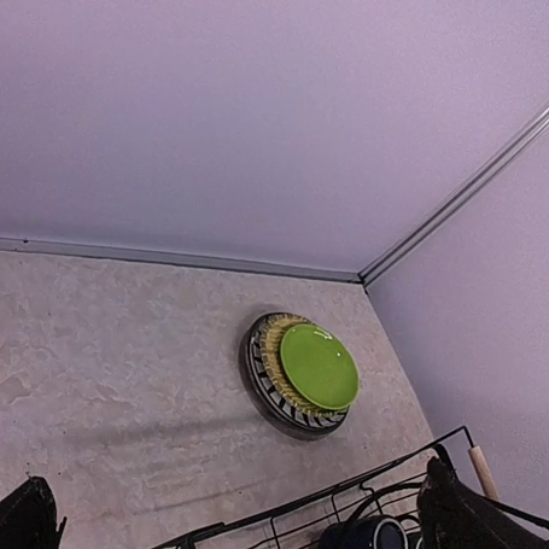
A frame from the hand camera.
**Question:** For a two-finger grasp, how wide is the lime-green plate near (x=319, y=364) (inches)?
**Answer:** About 5.9 inches.

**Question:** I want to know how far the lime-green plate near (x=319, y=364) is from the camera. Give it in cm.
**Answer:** I'd say 64.5 centimetres.

